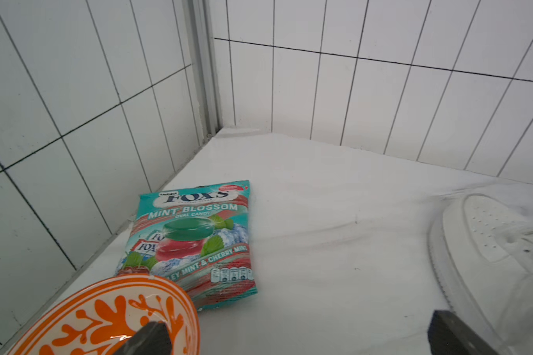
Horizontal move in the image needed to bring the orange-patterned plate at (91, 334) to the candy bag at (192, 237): right.
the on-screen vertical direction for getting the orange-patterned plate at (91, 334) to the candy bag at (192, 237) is up
